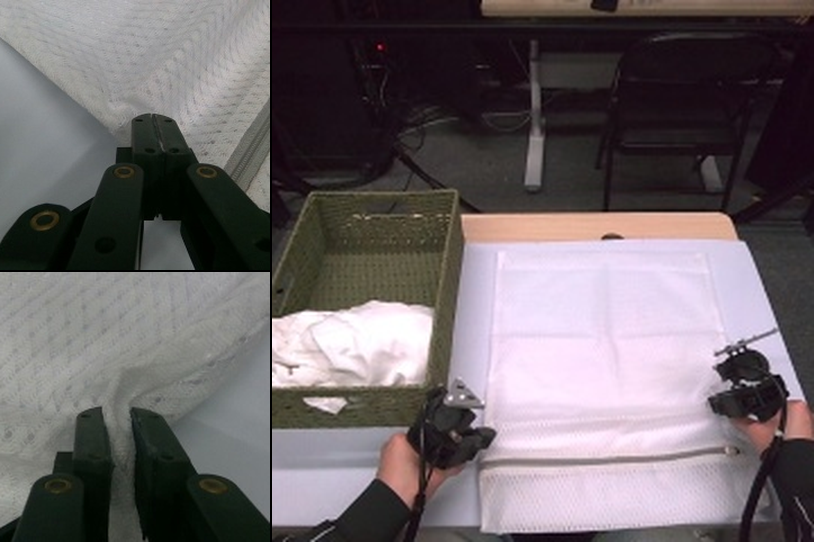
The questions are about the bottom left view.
Query: If I'm looking through this camera, how far away is pixel 167,437? Answer in cm. Tell me briefly.
Result: In this image, the depth of pixel 167,437 is roughly 8.6 cm.
Query: Tell me if pixel 50,512 is farther away than pixel 216,275.
Result: no
Query: Give an estimate of the distance between pixel 138,409 and pixel 96,320. Answer in cm. Tell me briefly.
Result: The distance of pixel 138,409 from pixel 96,320 is about 4.5 cm.
Query: Calculate the distance from pixel 167,437 to pixel 216,275. Answer in cm. Tell me briefly.
Result: The distance from pixel 167,437 to pixel 216,275 is 7.3 cm.
Query: Please tell me the depth of pixel 138,409 as seen from the camera. Answer in cm. Tell me briefly.
Result: The distance from the camera to pixel 138,409 is 10.4 cm.
Query: What is the distance between the camera and pixel 26,427? Answer in cm. Tell me briefly.
Result: The z-distance from the camera to pixel 26,427 is 11.9 cm.
Query: distance from pixel 50,512 to pixel 57,494? Answer in cm. Tell me briefly.
Result: The distance from pixel 50,512 to pixel 57,494 is 0.6 cm.
Query: I'd like the distance from the camera to pixel 96,320. Answer in cm. Tell me briefly.
Result: The distance between the lens and pixel 96,320 is 12.8 cm.
